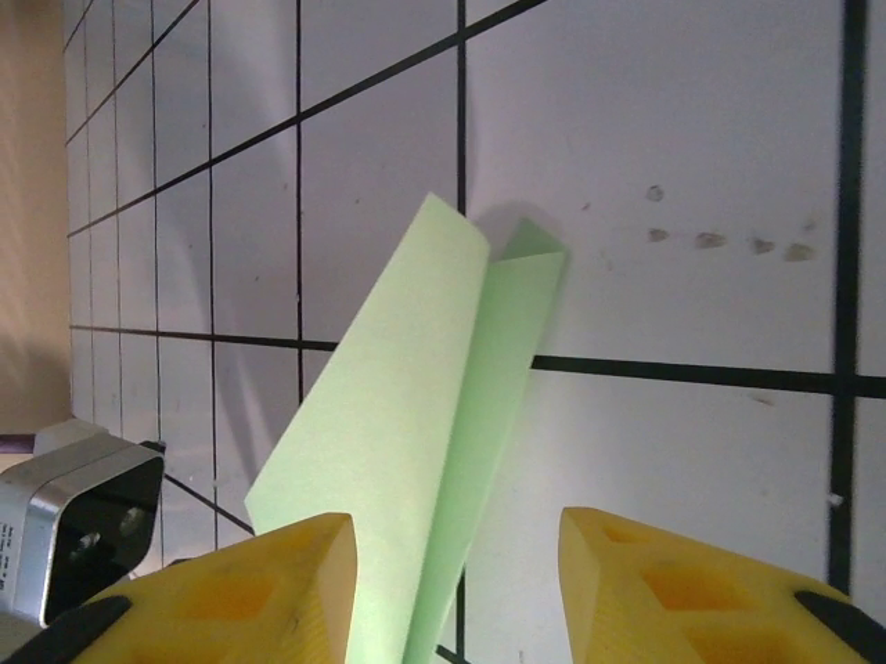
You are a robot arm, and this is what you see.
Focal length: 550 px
The distance from the camera to the paper seen at (x=417, y=458) comes out to 14.9 centimeters.
Relative to the jaws, the side-to-side position of the paper seen at (x=417, y=458) is 0.9 centimeters to the left.
